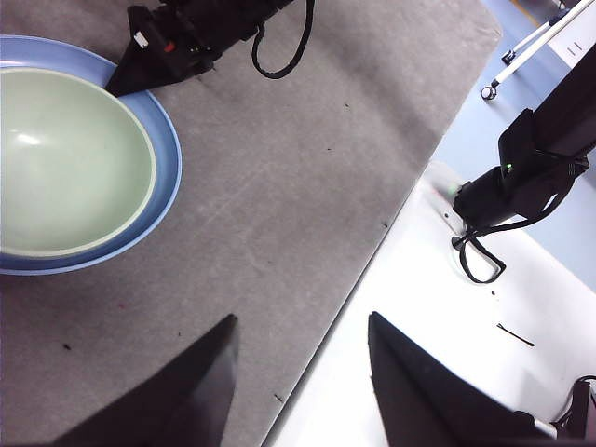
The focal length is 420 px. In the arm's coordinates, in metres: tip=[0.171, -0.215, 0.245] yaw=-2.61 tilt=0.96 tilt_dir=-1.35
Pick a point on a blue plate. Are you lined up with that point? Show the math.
Blue plate: at (20, 50)
Where the gripper would land if lowered straight down: (182, 416)
Gap right in the picture: about -0.169 m
Gap up in the picture: about 0.250 m
Picture right, in the arm's axes = (cos(yaw), sin(yaw)) = (cos(-2.61), sin(-2.61)) = (-0.862, -0.507)
Picture up, in the arm's axes = (-sin(yaw), cos(yaw)) = (0.507, -0.862)
Move = gap right * picture right + gap up * picture up = -0.169 * (-0.862, -0.507) + 0.250 * (0.507, -0.862) = (0.272, -0.130) m
Goal = tip + move = (0.171, -0.215) + (0.272, -0.130) = (0.443, -0.345) m
Length of the move = sqrt(0.272^2 + (-0.130)^2) = 0.301 m
Lined up (within 0.02 m)? 0.301 >= 0.02, so no
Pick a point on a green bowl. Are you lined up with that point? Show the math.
Green bowl: at (77, 168)
Where the gripper would land if lowered straight down: (182, 416)
Gap right in the picture: about -0.110 m
Gap up in the picture: about 0.177 m
Picture right, in the arm's axes = (cos(yaw), sin(yaw)) = (cos(-2.61), sin(-2.61)) = (-0.862, -0.507)
Picture up, in the arm's axes = (-sin(yaw), cos(yaw)) = (0.507, -0.862)
Move = gap right * picture right + gap up * picture up = -0.110 * (-0.862, -0.507) + 0.177 * (0.507, -0.862) = (0.185, -0.097) m
Goal = tip + move = (0.171, -0.215) + (0.185, -0.097) = (0.356, -0.312) m
Length of the move = sqrt(0.185^2 + (-0.097)^2) = 0.209 m
Lined up (within 0.02 m)? 0.209 >= 0.02, so no
